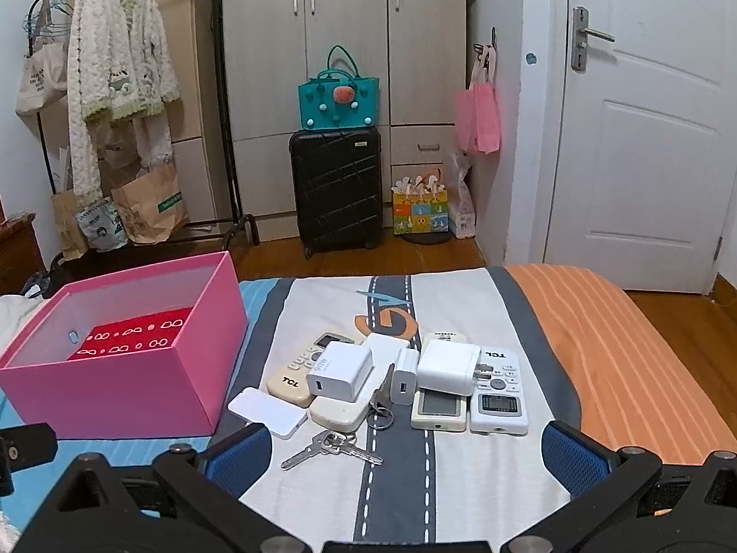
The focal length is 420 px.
the white TCL remote located at <497, 402> width across:
48 mm
camera-to-pink box located at <165, 392> distance:
327 mm
line length the pink box located at <165, 392> to the white TCL remote located at <497, 402>:
303 mm
the white TCL remote located at <497, 402> z-depth:
378 mm
